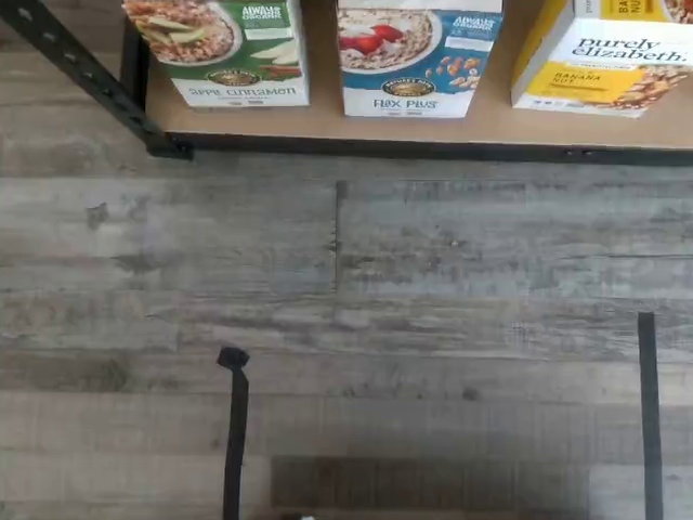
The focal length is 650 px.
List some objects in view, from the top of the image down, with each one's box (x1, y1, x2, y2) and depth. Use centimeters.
1. yellow white granola box: [512, 0, 693, 117], 55.2 cm
2. green oatmeal box: [123, 0, 309, 107], 56.5 cm
3. blue oatmeal box: [338, 0, 502, 118], 55.9 cm
4. black metal shelf: [121, 23, 693, 166], 65.3 cm
5. black tape strip: [638, 313, 664, 520], 73.4 cm
6. black tape strip: [218, 347, 249, 520], 75.0 cm

